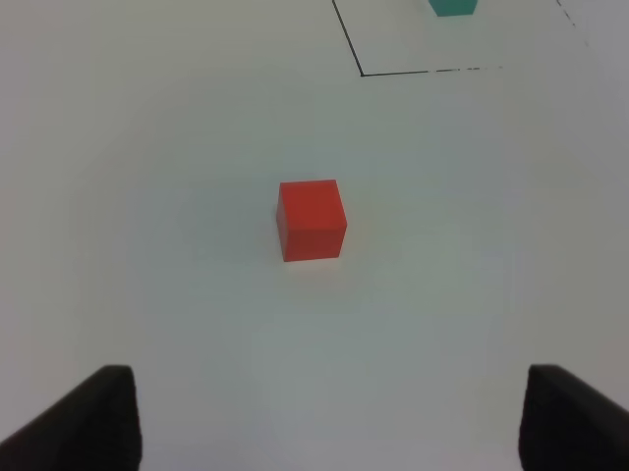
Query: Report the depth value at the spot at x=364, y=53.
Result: 0.456 metres
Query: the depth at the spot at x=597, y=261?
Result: 0.361 metres
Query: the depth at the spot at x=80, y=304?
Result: 0.311 metres
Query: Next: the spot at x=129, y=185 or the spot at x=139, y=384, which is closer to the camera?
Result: the spot at x=139, y=384
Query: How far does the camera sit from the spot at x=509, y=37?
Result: 0.485 metres
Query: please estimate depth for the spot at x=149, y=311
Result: 0.313 metres
